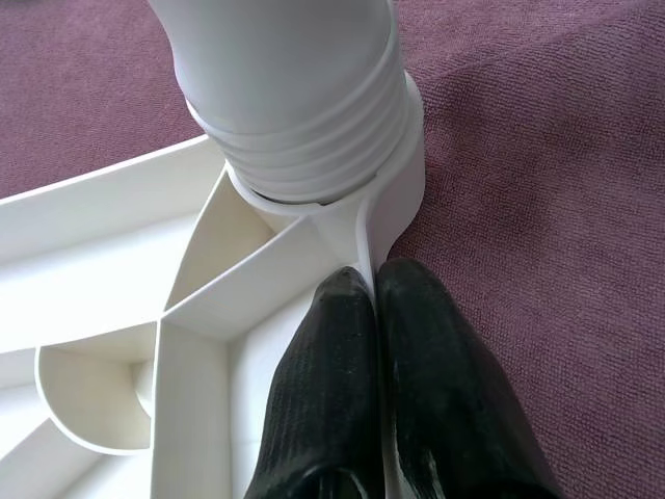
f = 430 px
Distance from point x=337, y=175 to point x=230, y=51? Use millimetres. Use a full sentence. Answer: A straight line from point x=230, y=51 to point x=337, y=175 would be 33mm long.
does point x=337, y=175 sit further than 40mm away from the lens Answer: yes
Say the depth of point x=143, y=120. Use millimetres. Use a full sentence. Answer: The camera sees point x=143, y=120 at a depth of 221mm.
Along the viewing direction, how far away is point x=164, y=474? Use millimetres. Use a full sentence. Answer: From the lens, point x=164, y=474 is about 107mm away.
